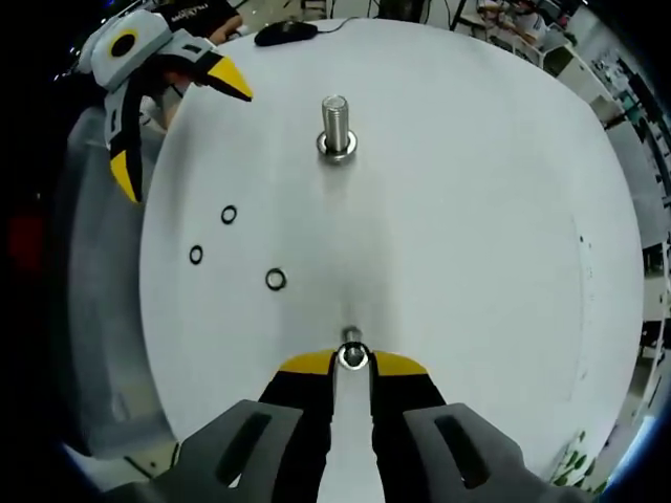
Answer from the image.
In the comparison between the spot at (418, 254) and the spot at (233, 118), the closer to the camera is the spot at (418, 254).
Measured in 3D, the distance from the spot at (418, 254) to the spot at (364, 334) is 8 cm.
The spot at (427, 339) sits 17 cm from the camera.
